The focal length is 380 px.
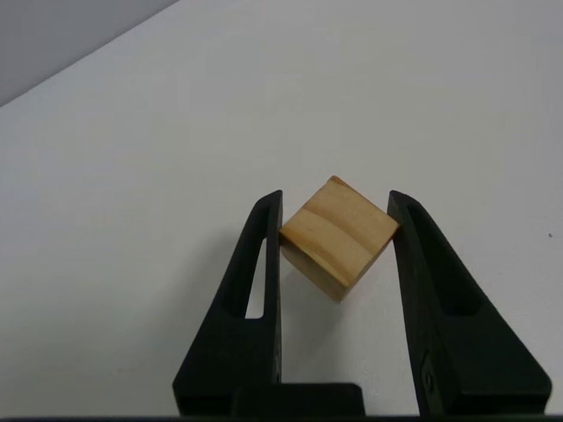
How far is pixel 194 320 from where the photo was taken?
0.145m

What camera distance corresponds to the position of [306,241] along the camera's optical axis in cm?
10.1

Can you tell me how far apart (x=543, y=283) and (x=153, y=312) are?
0.507 ft

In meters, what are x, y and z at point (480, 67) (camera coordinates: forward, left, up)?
(0.199, -0.108, 0.078)

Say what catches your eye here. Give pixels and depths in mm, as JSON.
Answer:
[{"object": "small light-wood cube", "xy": [338, 234], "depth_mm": 102}]

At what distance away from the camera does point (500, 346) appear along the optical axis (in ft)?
0.214

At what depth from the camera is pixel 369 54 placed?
0.671 feet

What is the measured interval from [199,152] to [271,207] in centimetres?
8.2

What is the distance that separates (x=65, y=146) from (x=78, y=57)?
5.6 centimetres

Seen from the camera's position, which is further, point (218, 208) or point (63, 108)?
point (63, 108)

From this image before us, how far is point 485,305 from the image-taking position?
0.073 meters

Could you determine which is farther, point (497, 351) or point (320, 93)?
point (320, 93)

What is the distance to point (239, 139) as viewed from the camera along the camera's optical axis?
0.182 metres

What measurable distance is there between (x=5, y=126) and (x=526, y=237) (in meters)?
0.244

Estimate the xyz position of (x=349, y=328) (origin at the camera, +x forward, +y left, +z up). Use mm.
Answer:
(142, -26, -44)

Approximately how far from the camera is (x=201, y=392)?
0.065 metres

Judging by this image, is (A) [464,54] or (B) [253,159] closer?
(B) [253,159]

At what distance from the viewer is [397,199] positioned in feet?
0.364
